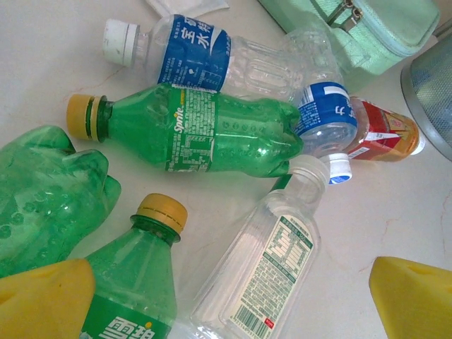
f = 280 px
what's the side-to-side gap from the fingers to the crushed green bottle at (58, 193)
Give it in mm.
left 82
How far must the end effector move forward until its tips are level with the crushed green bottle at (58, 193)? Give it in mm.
44
